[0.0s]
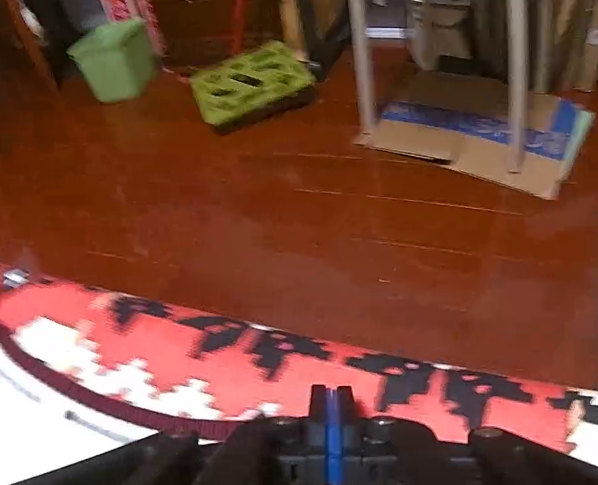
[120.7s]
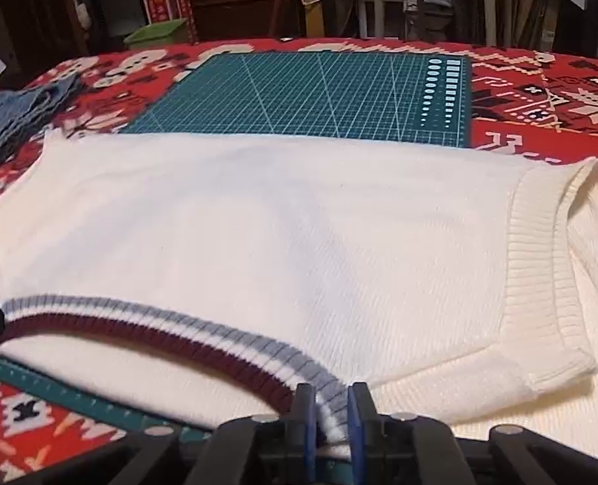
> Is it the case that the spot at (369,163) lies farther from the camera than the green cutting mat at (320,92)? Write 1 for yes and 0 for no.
0
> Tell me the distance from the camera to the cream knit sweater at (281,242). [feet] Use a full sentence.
The cream knit sweater at (281,242) has a depth from the camera of 0.8 feet.
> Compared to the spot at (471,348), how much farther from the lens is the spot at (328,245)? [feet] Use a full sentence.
The spot at (328,245) is farther from the camera than the spot at (471,348) by 0.2 feet.
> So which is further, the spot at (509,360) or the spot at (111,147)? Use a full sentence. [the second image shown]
Seen from the camera, of the spot at (509,360) and the spot at (111,147) the further one is the spot at (111,147).
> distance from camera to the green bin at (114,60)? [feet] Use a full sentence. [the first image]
The camera sees the green bin at (114,60) at a depth of 4.7 feet.
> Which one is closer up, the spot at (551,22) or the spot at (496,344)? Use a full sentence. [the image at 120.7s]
Measured from the camera, the closer of the spot at (551,22) and the spot at (496,344) is the spot at (496,344).
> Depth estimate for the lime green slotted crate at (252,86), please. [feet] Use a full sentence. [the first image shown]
The camera sees the lime green slotted crate at (252,86) at a depth of 4.1 feet.
